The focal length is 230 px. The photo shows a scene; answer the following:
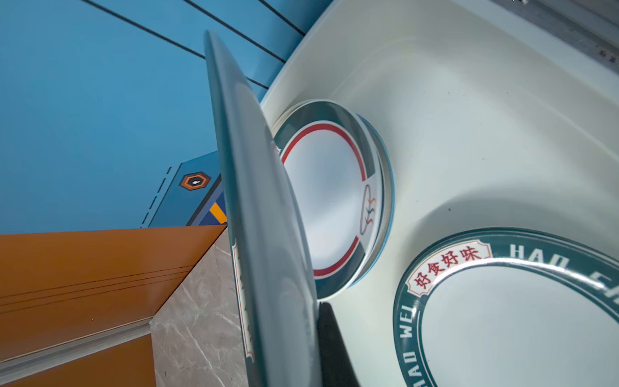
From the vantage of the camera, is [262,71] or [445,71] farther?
[262,71]

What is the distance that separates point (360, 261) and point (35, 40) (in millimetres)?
308

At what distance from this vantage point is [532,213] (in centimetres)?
19.3

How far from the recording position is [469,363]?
0.219 meters

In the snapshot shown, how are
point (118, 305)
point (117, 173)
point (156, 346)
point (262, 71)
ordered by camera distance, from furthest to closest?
point (156, 346), point (118, 305), point (117, 173), point (262, 71)

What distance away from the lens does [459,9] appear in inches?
6.07

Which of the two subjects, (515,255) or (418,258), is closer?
(515,255)

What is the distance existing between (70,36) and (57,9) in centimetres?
1.8

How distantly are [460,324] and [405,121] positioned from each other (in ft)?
0.636

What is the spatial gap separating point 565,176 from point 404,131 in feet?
0.427

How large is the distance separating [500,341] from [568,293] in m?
0.064

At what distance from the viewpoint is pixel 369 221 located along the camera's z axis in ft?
0.701

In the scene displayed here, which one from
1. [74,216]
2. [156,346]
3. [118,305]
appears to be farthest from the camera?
[156,346]

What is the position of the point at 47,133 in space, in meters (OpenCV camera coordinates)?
(-0.261, -0.057, 0.227)

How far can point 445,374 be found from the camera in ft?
0.729

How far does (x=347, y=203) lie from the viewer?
0.244 metres

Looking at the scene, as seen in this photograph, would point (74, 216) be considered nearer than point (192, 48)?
No

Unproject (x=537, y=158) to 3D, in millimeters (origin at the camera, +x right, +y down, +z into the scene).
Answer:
(184, -27, 190)

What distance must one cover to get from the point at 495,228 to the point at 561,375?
10.7 centimetres

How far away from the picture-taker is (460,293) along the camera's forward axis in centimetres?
21.4

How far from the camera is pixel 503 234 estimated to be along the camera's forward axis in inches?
7.22

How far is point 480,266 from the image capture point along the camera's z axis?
0.200 meters

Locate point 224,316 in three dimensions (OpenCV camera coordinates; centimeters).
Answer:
(-17.8, 23.8, 49.8)
